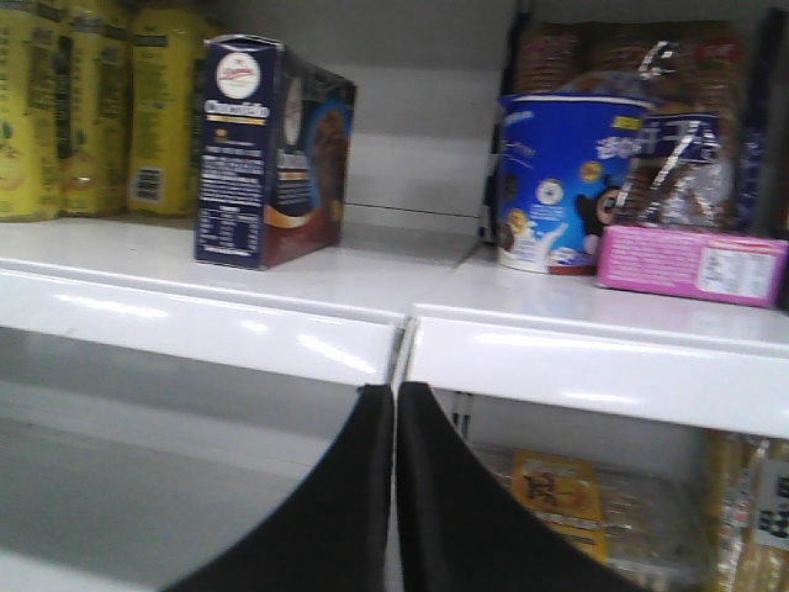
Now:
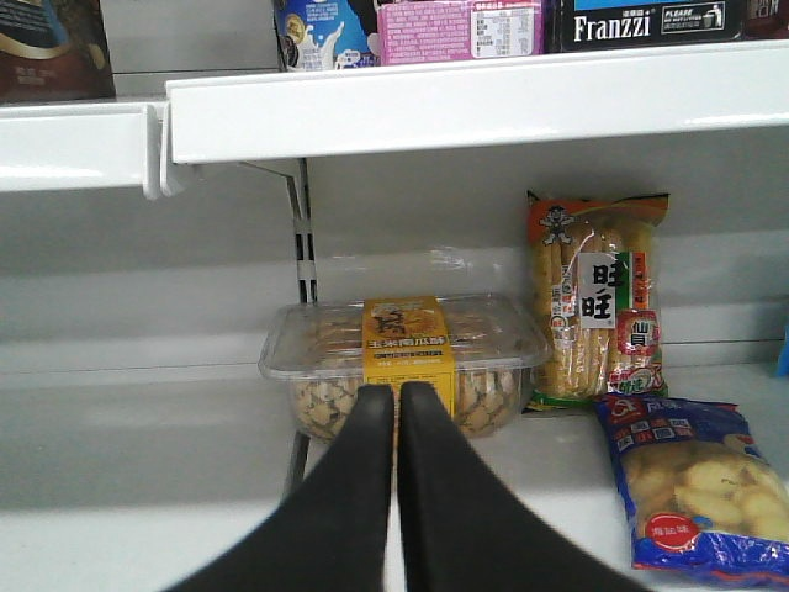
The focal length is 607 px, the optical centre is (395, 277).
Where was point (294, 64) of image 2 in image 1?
[507, 248]
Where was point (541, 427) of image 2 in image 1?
out of view
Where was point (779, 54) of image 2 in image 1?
out of view
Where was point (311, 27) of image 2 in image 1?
[533, 224]
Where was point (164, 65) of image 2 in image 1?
[375, 199]
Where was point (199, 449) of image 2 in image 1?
hidden
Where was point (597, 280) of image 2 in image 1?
[780, 493]
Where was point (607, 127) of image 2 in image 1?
out of view
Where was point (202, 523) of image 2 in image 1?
out of view
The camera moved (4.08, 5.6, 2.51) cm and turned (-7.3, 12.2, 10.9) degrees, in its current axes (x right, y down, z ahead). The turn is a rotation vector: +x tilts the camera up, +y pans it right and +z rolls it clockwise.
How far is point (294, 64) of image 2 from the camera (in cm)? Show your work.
Same point in image 1: (507, 248)
Lens distortion: small
Without the rotation = (507, 248) rotated by (7.3, -12.2, -10.9) degrees = (363, 162)
Shift in y = 162 − 64 = 98 px
Pixels from centre = 162 − 277 = -115 px
Depth = (focal length × move down − pixels from centre × move ahead) ÷ shift = (607 × 5.6 − (-115) × 2.51) ÷ 98 = (3399.2 − (-288.65)) ÷ 98 = 3687.85 ÷ 98 = 37.6 cm
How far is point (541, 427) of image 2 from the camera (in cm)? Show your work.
Same point in image 1: out of view, so can't triangulate
Depth by eye ≈ 54.9 cm
